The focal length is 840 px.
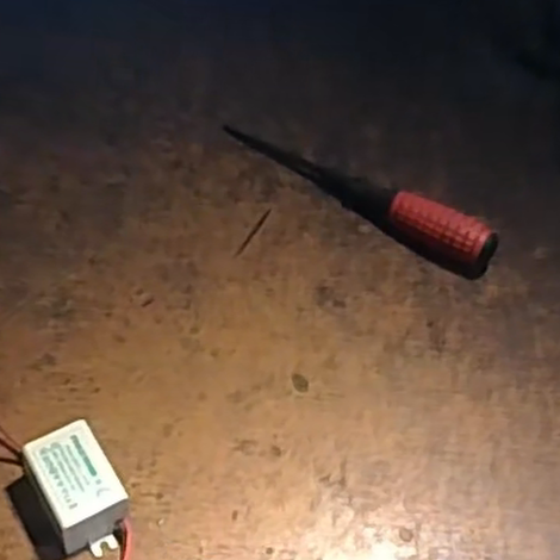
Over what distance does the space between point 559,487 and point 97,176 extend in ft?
0.931

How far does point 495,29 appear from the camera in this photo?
23.31 inches

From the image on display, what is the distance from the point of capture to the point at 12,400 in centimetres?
36.5

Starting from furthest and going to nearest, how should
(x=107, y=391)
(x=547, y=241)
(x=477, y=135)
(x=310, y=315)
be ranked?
(x=477, y=135), (x=547, y=241), (x=310, y=315), (x=107, y=391)

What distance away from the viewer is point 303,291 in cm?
42.4

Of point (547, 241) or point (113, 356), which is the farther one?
point (547, 241)

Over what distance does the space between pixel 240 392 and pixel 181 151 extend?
167 millimetres

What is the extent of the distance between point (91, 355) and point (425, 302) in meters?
0.168

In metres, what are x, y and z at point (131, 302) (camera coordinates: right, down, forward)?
(-0.072, 0.011, 0.408)

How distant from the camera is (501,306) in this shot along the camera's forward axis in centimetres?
43.1

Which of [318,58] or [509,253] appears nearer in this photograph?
[509,253]

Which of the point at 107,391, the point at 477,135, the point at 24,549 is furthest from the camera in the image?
the point at 477,135

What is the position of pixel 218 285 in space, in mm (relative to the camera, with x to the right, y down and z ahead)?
(-31, 3, 421)

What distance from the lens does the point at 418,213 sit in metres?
0.441

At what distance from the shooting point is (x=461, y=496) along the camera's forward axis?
359 mm

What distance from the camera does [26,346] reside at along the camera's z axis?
0.384m

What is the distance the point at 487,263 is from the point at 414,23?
226mm

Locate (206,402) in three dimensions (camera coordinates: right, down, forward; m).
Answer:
(-0.033, 0.054, 0.375)

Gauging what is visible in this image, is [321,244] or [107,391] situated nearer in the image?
[107,391]

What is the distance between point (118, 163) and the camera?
471 millimetres

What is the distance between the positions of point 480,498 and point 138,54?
0.345 meters

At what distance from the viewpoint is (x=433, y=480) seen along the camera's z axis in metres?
0.362

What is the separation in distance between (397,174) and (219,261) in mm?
124
